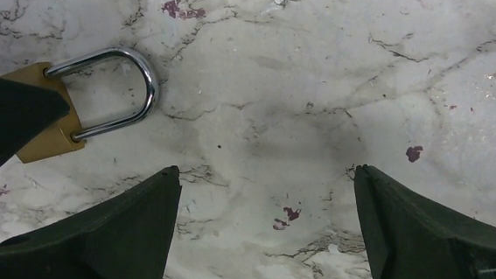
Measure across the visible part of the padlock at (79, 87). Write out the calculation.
Real size ≈ 4.8 cm
Edge pixels: (72, 60), (92, 136)
Size in pixels = sqrt((92 - 72)^2 + (136 - 60)^2) = 79 px
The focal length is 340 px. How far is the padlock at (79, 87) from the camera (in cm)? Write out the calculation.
Distance = focal length * real size / size in pixels = 340 * 4.8 / 79 = 20.7 cm
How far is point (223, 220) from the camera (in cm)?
22.0
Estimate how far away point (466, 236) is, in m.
0.074
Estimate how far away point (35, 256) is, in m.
0.064
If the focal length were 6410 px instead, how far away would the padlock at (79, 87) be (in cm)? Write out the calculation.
Distance = focal length * real size / size in pixels = 6410 * 4.8 / 79 = 389.5 cm
